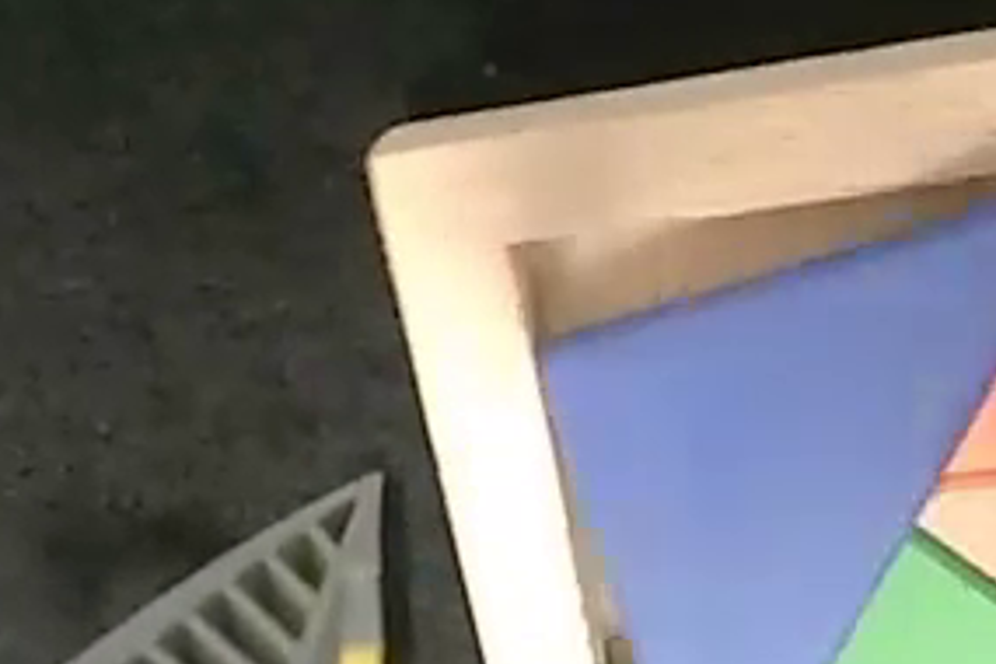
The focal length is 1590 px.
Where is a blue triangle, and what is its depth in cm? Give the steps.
Location: (767, 428)
Opposite edges: (600, 329), (913, 514)
Size in pixels = √((913 − 600)² + (514 − 329)²) = 364 px
Real size ≈ 2.9 cm
Depth = focal length × real size ÷ size in pixels = 1590 × 2.9 ÷ 364 = 12.7 cm
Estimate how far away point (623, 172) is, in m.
0.120
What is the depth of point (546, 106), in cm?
12.3
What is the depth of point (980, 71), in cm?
11.3
